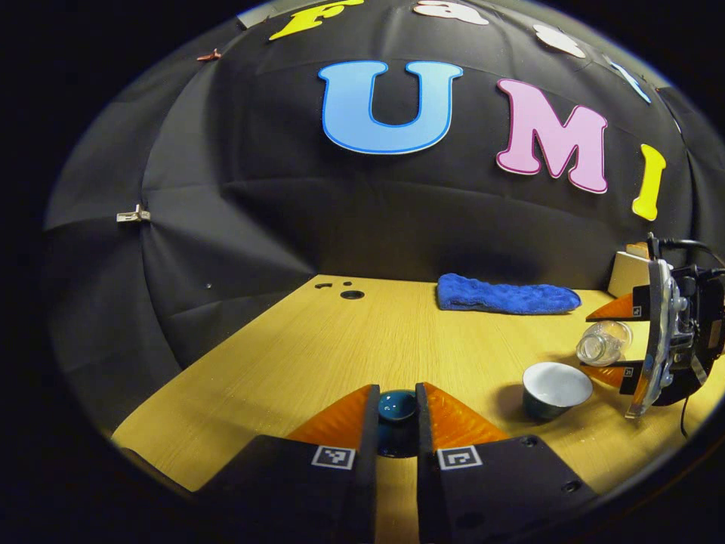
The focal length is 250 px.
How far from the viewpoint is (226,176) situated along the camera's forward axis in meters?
0.525

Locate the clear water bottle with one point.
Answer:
(602,344)

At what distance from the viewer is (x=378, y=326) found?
40.4 centimetres

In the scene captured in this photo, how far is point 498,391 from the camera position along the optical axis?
21.5 cm

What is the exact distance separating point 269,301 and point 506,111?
0.843 m

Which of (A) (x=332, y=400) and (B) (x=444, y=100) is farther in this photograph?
(B) (x=444, y=100)

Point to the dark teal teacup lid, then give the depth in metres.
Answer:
[397,412], 0.101 metres

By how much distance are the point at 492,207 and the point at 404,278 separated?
0.310 metres

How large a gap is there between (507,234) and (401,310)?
1.120 feet

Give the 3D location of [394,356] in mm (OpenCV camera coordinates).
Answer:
(42, 132, 310)

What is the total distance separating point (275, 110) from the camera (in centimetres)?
44.1

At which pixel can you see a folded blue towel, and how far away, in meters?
[505, 296], 0.494 meters

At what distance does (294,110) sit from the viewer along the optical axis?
439 millimetres

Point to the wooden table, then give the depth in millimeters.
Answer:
(331, 355), 309 millimeters

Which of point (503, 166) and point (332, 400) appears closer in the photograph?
point (332, 400)

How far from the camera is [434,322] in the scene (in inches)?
16.39

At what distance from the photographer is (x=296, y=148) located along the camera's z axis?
1.603 feet

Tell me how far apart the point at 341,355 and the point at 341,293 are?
26.2 cm

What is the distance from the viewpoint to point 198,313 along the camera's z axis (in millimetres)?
547

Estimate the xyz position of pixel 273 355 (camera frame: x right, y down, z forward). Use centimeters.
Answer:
(-12.6, 12.9, 29.9)

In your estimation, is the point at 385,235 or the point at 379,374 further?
the point at 385,235
